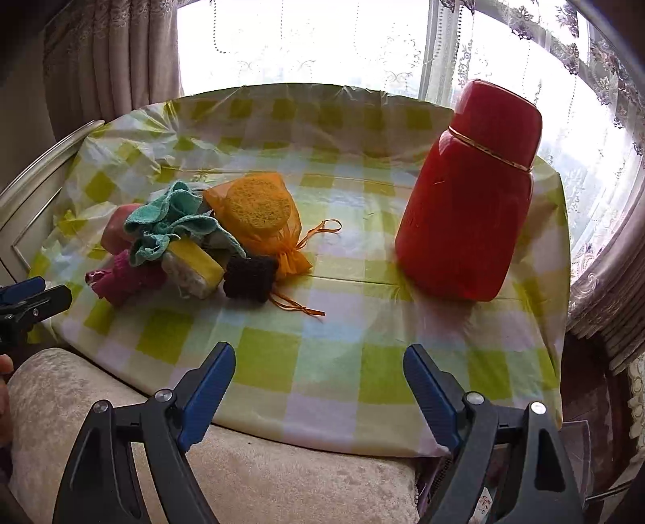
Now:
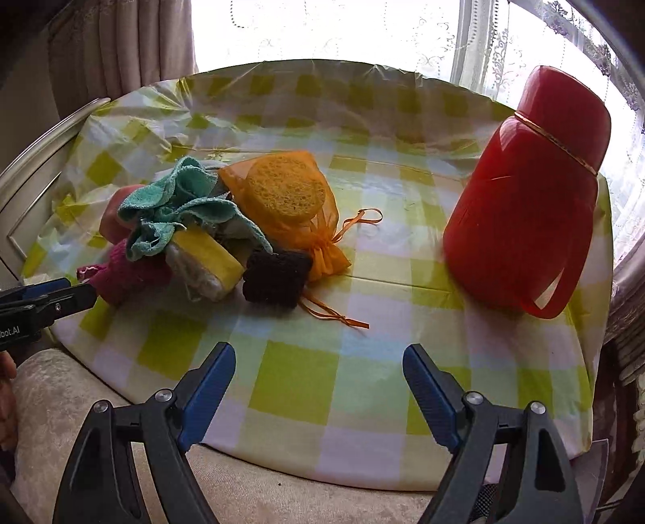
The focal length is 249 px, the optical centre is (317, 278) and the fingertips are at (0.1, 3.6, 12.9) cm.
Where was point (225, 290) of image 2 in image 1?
[209, 287]
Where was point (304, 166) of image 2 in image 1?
[273, 186]
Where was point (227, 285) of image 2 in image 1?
[211, 283]
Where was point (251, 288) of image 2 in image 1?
[230, 289]
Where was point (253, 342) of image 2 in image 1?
[232, 329]
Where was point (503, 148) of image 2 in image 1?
[440, 159]
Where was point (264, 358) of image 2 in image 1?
[241, 342]
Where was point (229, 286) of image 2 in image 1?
[213, 285]
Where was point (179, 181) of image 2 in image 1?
[173, 202]
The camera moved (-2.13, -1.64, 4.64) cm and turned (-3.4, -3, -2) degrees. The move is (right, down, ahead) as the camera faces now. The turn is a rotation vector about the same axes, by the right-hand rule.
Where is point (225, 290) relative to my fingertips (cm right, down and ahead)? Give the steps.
In image 1: (209, 287)
Lens distortion: small
With the camera's turn undone = (209, 287) rotated by (3.4, 3, 2) degrees = (224, 269)
Disparity in y = 269 - 290 = -21 px
Pixels from centre = 269 - 278 = -9 px
Depth = (focal length * move down - pixels from centre * move ahead) / disparity = (249 * (-1.64) - (-9) * 4.64) / (-21) = (-408.36 - (-41.76)) / (-21) = -366.6 / (-21) = 17.5 cm
Right of the camera ≈ -6.8 cm
Down from the camera ≈ 0.8 cm
Offset = (right, down, depth) - fingertips = (-6.8, 0.8, 17.5) - (0.1, 3.6, 12.9) = (-6.9, -2.8, 4.6) cm
Is that point where the fingertips would close? no
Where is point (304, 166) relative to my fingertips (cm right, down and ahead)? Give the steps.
In image 1: (273, 186)
Lens distortion: too large to triangulate
Depth by eye ≈ 22.9 cm
Right of the camera ≈ -1.3 cm
Down from the camera ≈ -11.2 cm
Offset = (right, down, depth) - fingertips = (-1.3, -11.2, 22.9) - (0.1, 3.6, 12.9) = (-1.4, -14.8, 10.0) cm
Is that point where the fingertips would close? no
